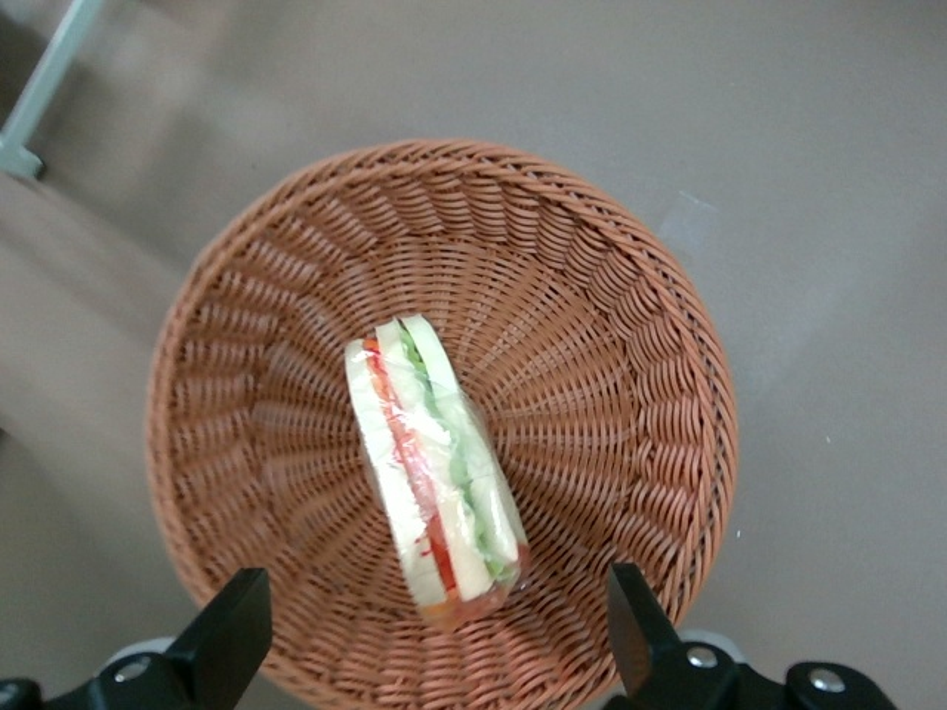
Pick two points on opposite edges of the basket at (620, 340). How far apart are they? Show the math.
Physical size ~ 29.1 cm
Edges: (147, 425), (736, 425)
Apparent size = 736 - 147 = 589 px
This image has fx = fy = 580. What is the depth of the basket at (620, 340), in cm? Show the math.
Distance from the camera = focal length * physical size / apparent size = 580 * 29.1 / 589 = 28.7 cm
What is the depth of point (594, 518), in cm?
31.6
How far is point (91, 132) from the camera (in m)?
0.347
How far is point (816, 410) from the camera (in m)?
0.316
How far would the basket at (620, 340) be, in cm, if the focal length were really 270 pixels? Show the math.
Distance from the camera = focal length * physical size / apparent size = 270 * 29.1 / 589 = 13.3 cm
